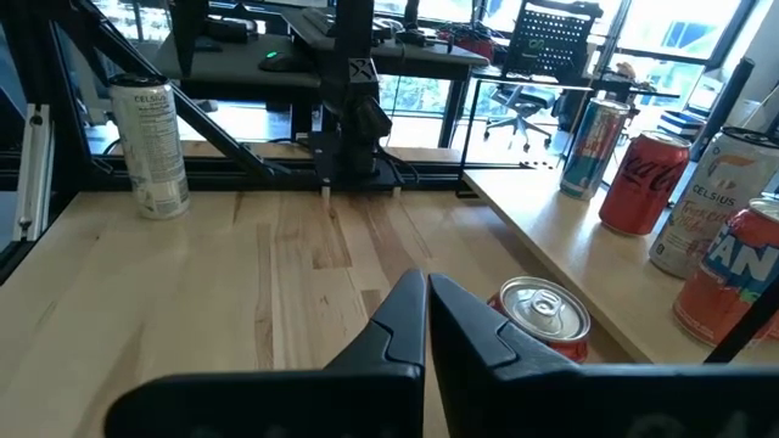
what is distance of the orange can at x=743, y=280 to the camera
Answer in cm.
30.6 centimeters or so.
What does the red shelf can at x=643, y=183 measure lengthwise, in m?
It's 0.125 meters long.
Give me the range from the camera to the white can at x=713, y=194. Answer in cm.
Approximately 38.1 centimeters.
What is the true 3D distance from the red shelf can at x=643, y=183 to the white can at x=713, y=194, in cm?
My estimate is 8.3 centimeters.
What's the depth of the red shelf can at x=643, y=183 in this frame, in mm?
460 millimeters.
